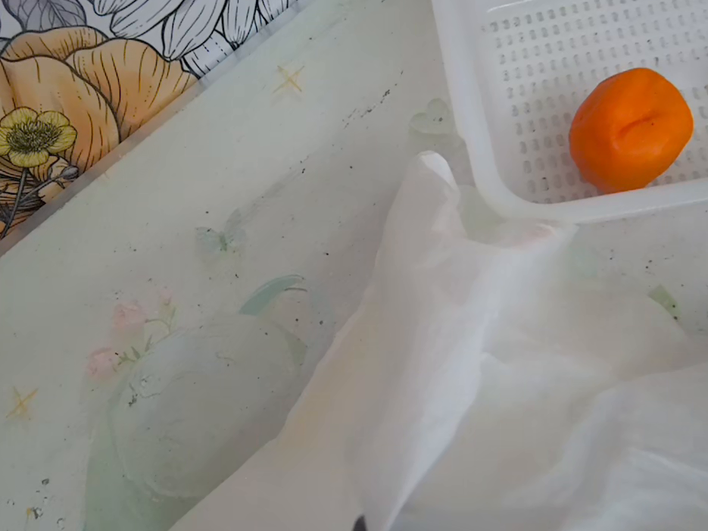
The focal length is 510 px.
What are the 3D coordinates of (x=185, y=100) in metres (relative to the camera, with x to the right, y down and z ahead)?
(-0.160, -0.149, 0.501)

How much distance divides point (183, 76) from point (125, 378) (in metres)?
0.265

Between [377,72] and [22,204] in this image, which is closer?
[377,72]

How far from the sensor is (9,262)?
467mm

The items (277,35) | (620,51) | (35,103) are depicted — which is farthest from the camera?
(277,35)

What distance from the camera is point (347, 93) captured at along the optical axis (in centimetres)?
44.5

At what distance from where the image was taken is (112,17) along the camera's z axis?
1.371 feet

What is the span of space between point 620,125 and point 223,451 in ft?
1.109

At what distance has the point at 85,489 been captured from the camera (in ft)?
1.282

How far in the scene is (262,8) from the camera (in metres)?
0.494

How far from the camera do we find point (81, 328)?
0.432 metres

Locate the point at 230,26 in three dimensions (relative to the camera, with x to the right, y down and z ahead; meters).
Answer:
(-0.116, -0.212, 0.489)

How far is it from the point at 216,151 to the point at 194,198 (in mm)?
44

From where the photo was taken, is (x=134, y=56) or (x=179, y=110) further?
(x=179, y=110)

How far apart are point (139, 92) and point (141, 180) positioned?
8.1 cm

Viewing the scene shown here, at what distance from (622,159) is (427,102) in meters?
0.171

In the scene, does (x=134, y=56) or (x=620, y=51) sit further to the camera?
(x=134, y=56)

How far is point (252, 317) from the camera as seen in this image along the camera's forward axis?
0.402 meters

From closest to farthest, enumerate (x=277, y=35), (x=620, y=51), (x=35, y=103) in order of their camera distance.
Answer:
(x=620, y=51) < (x=35, y=103) < (x=277, y=35)

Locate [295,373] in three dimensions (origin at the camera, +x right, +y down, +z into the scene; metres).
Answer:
(-0.042, 0.074, 0.381)

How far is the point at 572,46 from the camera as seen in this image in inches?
15.94

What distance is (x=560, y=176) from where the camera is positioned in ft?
1.231

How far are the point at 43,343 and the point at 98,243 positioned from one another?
0.283 ft
